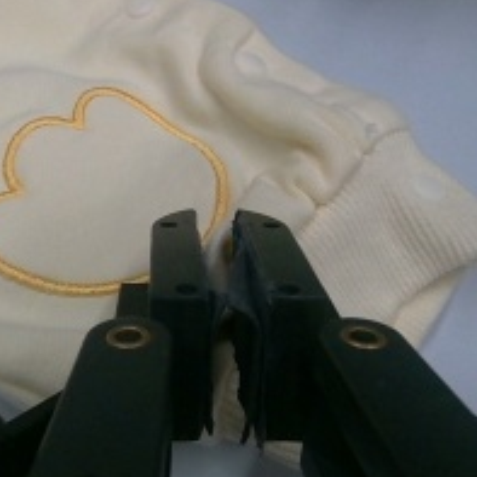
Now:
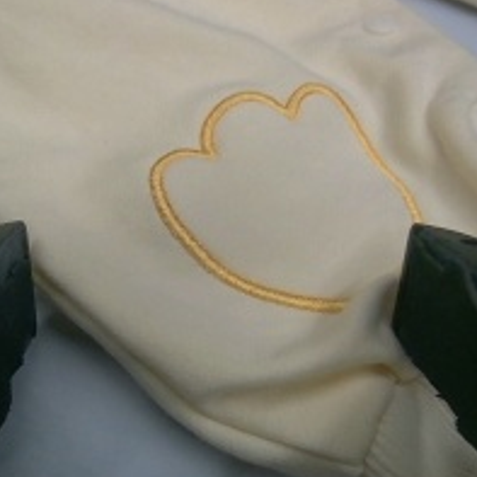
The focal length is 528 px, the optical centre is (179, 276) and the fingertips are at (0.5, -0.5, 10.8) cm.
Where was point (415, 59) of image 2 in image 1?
[176, 28]
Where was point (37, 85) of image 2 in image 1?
out of view
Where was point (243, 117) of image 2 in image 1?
[36, 145]
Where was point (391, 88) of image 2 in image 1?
[163, 61]
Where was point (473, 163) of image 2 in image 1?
[244, 104]
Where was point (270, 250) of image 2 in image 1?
[96, 250]
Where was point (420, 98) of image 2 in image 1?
[189, 61]
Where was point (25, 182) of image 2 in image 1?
out of view
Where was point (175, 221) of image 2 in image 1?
[4, 265]
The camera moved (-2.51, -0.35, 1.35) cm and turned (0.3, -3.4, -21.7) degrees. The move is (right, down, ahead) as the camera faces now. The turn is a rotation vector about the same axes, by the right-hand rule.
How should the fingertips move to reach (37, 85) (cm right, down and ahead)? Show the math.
In image 1: out of view, so can't triangulate
Depth by eye ≈ 12.2 cm
Right of the camera = (x - centre x) × depth / focal length = (37 - 179) × 12.2 / 528 = -3.3 cm
Down from the camera = (y - centre y) × depth / focal length = (85 - 276) × 12.2 / 528 = -4.4 cm
From the fingertips = (right, down, depth) - fingertips = (-3.3, -4.4, 12.2) - (0.5, -0.5, 10.8) = (-3.8, -3.9, 1.4) cm
Between the fingers? no
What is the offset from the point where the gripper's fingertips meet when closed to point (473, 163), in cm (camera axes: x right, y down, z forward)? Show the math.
In image 1: (244, 104)
Lens distortion: small
With the camera's turn undone = (244, 104) rotated by (-0.3, 3.4, 21.7) degrees = (335, 147)
Disparity in x = 335 - 473 = -138 px
Pixels from centre = 335 - 179 = 156 px
Depth = (focal length × move right - pixels from centre × move ahead) / disparity = (528 × (-2.51) - 156 × 1.35) / (-138) = (-1325.28 - 210.6) / (-138) = -1535.88 / (-138) = 11.1 cm
Right of the camera = (x - centre x) × depth / focal length = (473 - 179) × 11.1 / 528 = 6.2 cm
Down from the camera = (y - centre y) × depth / focal length = (163 - 276) × 11.1 / 528 = -2.4 cm
From the fingertips = (right, down, depth) - fingertips = (6.2, -2.4, 11.1) - (0.5, -0.5, 10.8) = (5.7, -1.9, 0.3) cm
Between the fingers? no
